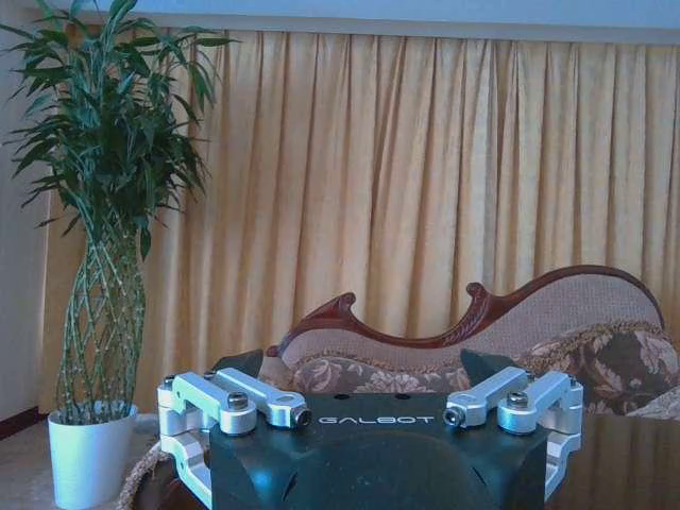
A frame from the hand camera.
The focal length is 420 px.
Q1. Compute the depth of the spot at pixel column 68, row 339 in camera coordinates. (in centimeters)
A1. 165.3 centimeters

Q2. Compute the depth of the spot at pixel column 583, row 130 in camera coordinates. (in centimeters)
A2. 237.5 centimeters

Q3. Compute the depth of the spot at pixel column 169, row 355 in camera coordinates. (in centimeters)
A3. 238.7 centimeters

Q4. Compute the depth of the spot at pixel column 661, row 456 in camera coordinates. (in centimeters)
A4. 51.7 centimeters

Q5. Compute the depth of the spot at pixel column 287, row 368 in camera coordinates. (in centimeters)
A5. 171.2 centimeters

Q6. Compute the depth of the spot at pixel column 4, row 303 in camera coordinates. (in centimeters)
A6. 220.0 centimeters

